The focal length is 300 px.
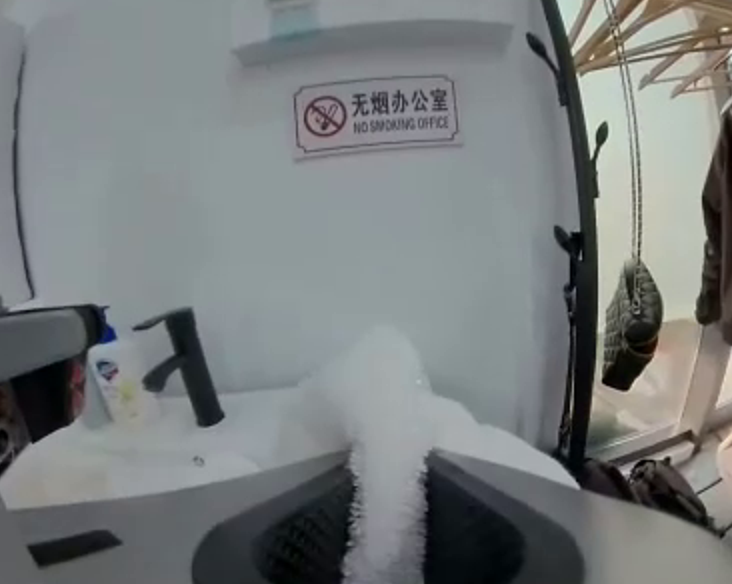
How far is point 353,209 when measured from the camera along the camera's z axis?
45.2 centimetres

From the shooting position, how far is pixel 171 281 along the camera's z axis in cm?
48.8

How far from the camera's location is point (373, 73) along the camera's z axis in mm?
406

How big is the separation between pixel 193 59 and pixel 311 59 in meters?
0.210

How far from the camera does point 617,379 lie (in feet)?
1.225

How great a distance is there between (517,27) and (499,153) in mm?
209

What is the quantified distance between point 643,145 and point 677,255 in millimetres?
375

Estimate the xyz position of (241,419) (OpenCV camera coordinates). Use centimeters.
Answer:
(-19.4, 19.1, 43.0)

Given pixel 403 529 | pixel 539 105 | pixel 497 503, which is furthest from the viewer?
pixel 539 105

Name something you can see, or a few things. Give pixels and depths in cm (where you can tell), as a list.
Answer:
- coat rack (585,203): 34.8 cm
- fluffy white towel (375,379)

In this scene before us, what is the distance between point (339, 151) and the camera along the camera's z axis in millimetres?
437

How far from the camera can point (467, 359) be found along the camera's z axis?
1.562 ft

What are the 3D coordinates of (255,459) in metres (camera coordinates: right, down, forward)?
(-0.147, 0.214, 0.355)

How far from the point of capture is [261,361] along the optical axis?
50.2 centimetres

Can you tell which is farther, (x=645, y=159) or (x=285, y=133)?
(x=645, y=159)

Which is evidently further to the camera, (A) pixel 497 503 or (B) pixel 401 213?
(B) pixel 401 213

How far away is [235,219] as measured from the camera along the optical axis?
466mm

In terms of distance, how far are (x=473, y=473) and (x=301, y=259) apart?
0.428 metres
